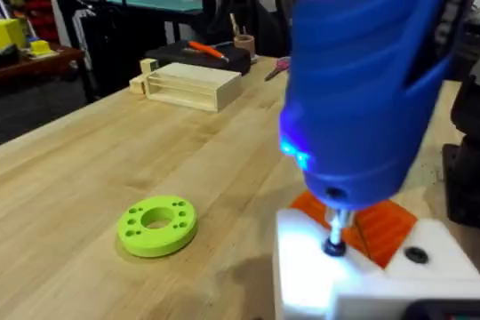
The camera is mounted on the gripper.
which one closer to camera, the wooden block @ <202, 88> or the bright-green round disc @ <158, 221>?
Answer:
The bright-green round disc
How long is the wooden block @ <202, 88> in reality in centimetres?
Answer:
21.0cm
